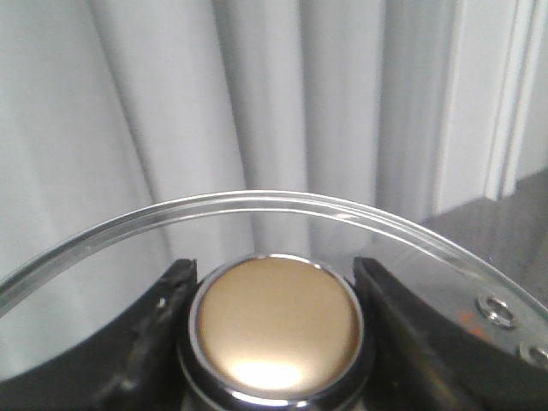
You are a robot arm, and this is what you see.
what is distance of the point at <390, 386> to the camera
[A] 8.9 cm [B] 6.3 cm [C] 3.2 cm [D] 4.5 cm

[A] 8.9 cm

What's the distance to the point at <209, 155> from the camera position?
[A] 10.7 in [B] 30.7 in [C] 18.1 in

[C] 18.1 in

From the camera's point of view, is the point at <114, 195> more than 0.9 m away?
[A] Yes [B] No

[B] No

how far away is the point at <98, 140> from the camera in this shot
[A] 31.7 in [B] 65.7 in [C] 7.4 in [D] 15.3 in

[D] 15.3 in

